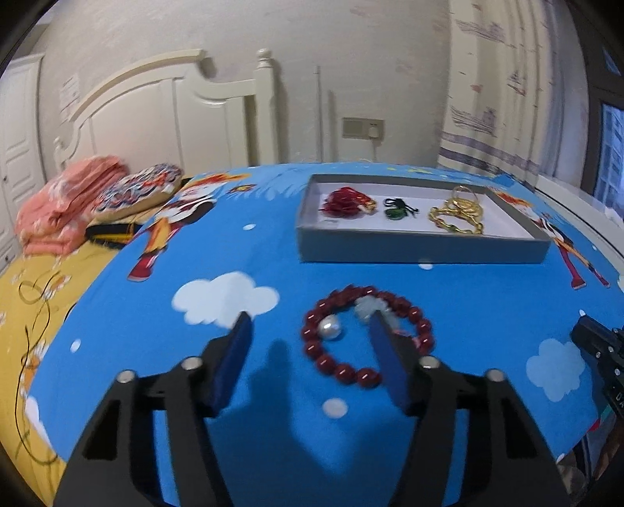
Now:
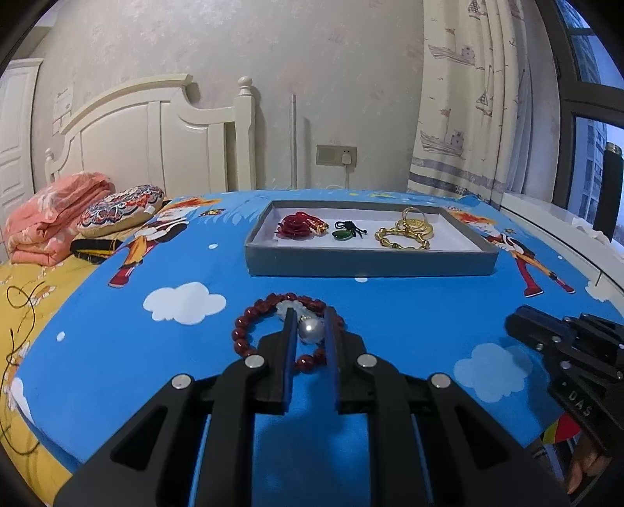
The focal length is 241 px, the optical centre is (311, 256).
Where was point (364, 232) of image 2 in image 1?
[416, 211]
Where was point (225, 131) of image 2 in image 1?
[245, 105]
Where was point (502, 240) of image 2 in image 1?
[543, 225]
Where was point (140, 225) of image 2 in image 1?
[160, 205]
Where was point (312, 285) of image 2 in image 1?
[376, 273]
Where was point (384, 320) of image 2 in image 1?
[458, 315]
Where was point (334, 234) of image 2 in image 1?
[386, 213]
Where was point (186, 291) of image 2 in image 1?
[225, 284]
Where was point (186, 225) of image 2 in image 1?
[213, 204]
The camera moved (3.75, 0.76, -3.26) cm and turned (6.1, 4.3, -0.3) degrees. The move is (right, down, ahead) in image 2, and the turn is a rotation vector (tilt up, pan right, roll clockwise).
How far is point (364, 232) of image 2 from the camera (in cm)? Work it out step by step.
Match in image 1: (416, 211)
Lens distortion: too large to triangulate
Depth by eye ≈ 32.7 cm
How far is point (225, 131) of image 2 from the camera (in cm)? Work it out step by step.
Match in image 1: (245, 105)
Lens distortion: too large to triangulate
Depth by eye ≈ 85.7 cm
